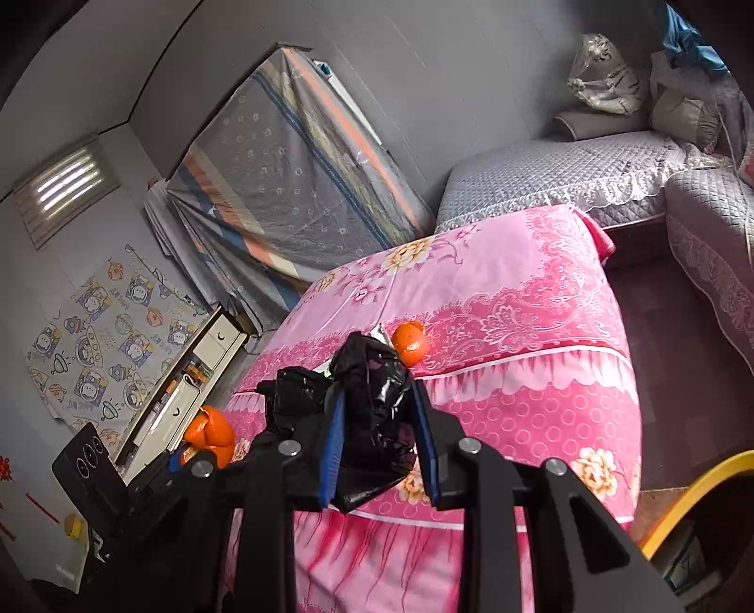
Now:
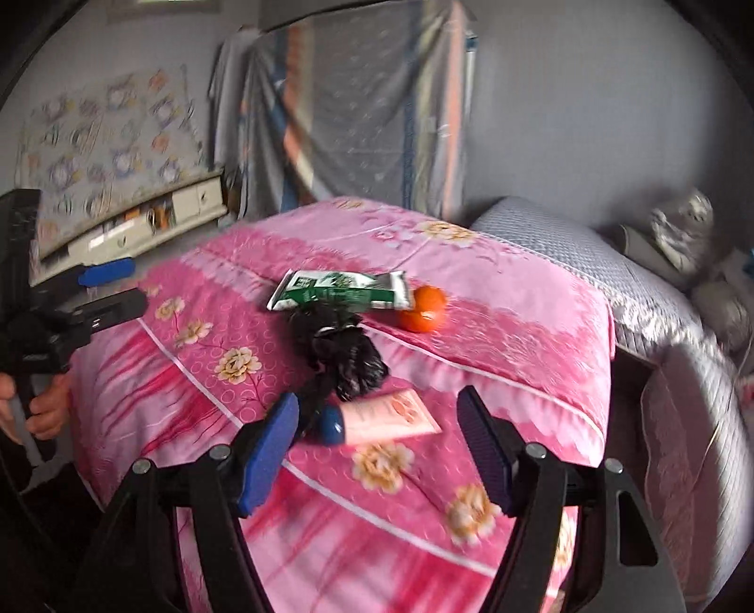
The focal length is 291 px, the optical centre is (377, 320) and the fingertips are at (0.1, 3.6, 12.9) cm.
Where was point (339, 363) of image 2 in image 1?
[365, 420]
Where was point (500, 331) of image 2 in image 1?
[475, 320]
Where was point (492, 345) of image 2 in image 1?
[473, 338]
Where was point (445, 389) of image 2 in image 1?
[446, 400]
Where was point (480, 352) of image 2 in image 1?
[465, 350]
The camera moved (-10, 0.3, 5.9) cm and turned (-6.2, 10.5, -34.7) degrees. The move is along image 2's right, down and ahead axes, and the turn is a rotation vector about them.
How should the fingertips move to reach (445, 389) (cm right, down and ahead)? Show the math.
Match in image 1: (446, 400)
Lens distortion: small
With the camera's turn undone = (446, 400) rotated by (6.2, -10.5, 34.7) degrees = (347, 377)
Parallax in x = 347 − 445 = -98 px
Pixels from centre = 347 − 377 = -30 px
Depth = (focal length × move right − pixels from centre × move ahead) / parallax = (291 × (-10) − (-30) × 5.9) / (-98) = (-2910 − (-177)) / (-98) = -2733 / (-98) = 27.9 cm
Right of the camera ≈ 6.8 cm
Down from the camera ≈ 6.9 cm
Offset = (right, down, depth) − fingertips = (6.8, 6.9, 27.9) − (0.1, 3.6, 12.9) = (6.7, 3.3, 15.0) cm
Would the fingertips close on that exact spot? no
